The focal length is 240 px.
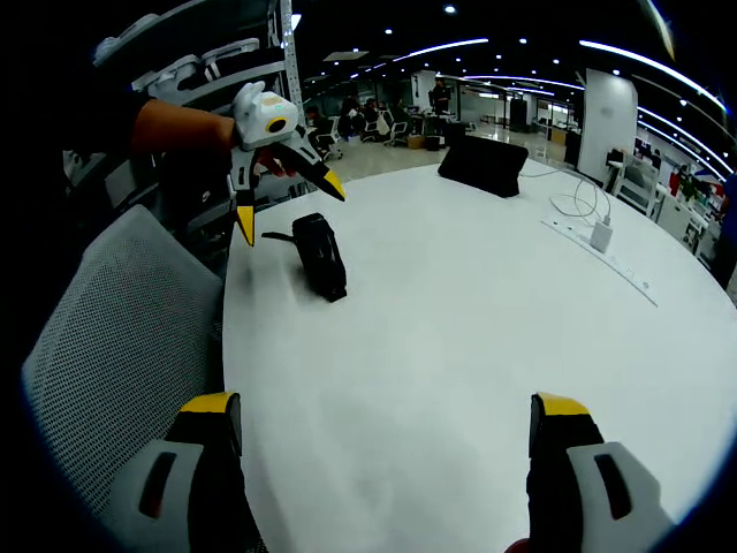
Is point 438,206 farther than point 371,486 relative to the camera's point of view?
Yes

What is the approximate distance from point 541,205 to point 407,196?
0.328m

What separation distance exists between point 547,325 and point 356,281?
244 millimetres

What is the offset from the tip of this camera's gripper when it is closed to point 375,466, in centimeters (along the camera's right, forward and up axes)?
(-0.5, 2.4, -7.8)

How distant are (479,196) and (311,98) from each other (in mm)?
6023

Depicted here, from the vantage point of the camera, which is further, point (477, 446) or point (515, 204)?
point (515, 204)

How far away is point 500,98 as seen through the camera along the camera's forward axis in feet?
13.851

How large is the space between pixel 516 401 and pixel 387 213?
15.41 inches

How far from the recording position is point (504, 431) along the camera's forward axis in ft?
0.506

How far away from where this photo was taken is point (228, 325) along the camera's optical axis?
277 mm

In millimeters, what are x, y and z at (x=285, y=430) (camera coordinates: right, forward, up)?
(-81, 175, -129)

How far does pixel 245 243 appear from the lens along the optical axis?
446 mm

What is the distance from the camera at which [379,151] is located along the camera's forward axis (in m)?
4.144

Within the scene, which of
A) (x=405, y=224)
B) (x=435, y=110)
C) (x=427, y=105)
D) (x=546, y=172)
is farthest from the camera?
(x=427, y=105)

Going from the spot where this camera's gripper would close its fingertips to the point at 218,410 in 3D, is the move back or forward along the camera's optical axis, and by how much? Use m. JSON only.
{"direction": "back", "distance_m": 0.050}

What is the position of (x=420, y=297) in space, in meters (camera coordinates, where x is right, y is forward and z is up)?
(0.051, 0.284, -0.018)

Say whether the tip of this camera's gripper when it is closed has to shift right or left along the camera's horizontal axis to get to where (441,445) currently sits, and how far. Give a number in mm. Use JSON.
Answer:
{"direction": "right", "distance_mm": 46}

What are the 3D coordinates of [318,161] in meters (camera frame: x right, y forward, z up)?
(-0.081, 0.299, 0.165)

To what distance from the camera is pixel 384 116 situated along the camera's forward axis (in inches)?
168.27

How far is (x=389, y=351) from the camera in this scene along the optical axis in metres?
0.232

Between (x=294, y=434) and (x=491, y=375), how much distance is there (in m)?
0.183

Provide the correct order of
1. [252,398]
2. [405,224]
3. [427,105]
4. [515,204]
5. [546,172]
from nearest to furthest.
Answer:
1. [252,398]
2. [405,224]
3. [515,204]
4. [546,172]
5. [427,105]

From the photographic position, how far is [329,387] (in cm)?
20.7

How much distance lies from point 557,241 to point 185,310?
59.9 cm

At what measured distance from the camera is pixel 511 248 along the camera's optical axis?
1.125 feet

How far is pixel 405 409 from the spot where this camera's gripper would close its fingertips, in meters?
0.077

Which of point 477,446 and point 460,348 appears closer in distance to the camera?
point 477,446
